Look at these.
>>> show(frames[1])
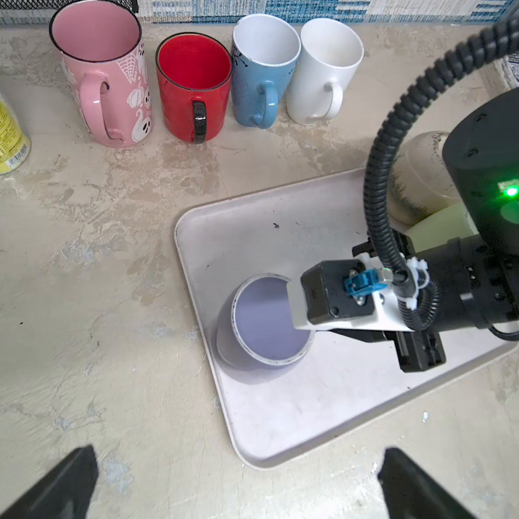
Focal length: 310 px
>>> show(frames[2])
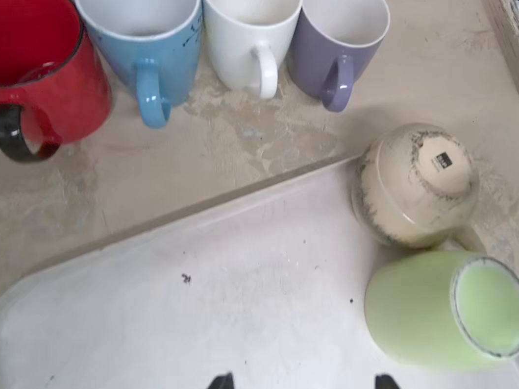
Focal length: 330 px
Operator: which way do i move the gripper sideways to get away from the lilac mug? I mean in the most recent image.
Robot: left
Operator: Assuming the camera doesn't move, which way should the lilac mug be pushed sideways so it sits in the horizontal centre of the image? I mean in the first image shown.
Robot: right
